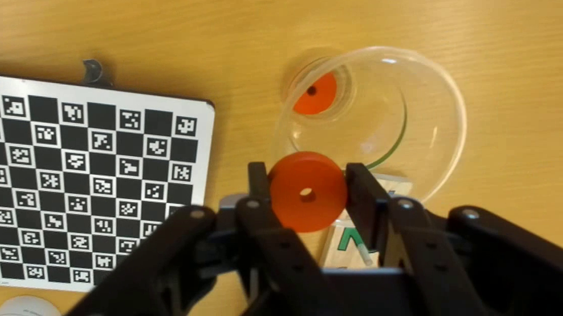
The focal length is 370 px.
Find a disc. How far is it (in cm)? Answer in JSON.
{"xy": [308, 174], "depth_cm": 16.2}
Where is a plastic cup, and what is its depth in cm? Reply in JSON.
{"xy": [421, 103], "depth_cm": 29.1}
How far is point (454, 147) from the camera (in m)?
0.307
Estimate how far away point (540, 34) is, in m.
0.275
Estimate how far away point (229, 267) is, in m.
0.120
